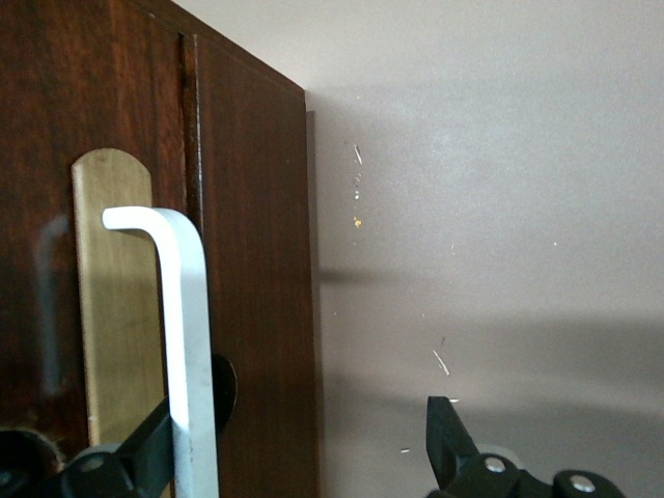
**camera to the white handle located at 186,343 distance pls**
about 0.128 meters

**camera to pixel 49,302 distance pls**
about 0.120 meters

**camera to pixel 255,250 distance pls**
about 0.213 meters

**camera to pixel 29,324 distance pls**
about 0.115 meters

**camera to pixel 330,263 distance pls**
about 0.275 meters

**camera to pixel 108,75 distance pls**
about 0.140 meters

